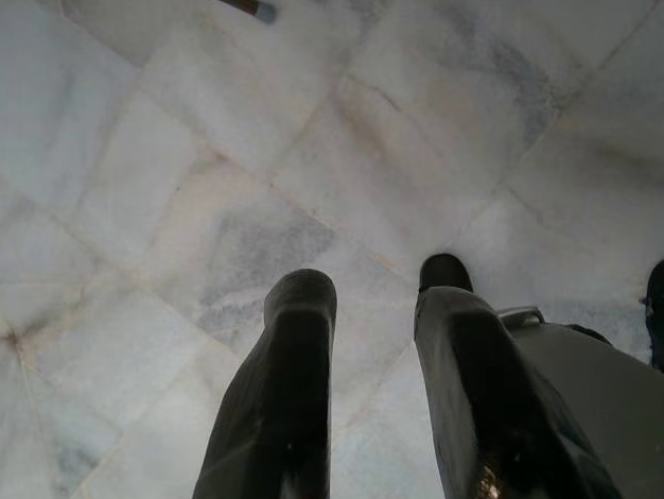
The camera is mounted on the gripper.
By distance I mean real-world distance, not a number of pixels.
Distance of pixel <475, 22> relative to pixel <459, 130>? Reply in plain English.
The actual distance between pixel <459, 130> and pixel <475, 22> is close to 153 millimeters.
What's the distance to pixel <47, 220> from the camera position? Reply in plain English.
Pixel <47, 220> is at a depth of 744 millimeters.
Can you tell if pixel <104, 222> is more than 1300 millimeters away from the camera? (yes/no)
no
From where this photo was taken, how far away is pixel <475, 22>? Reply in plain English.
From the lens, pixel <475, 22> is about 609 millimeters away.
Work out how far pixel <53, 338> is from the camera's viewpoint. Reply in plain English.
Pixel <53, 338> has a depth from the camera of 753 millimeters.
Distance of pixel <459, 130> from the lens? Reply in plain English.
Pixel <459, 130> lies at roughly 617 millimeters from the camera.
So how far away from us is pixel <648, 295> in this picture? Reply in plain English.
Pixel <648, 295> has a depth from the camera of 579 millimeters.
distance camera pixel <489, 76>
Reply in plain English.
The z-distance from the camera to pixel <489, 76> is 608 millimeters.
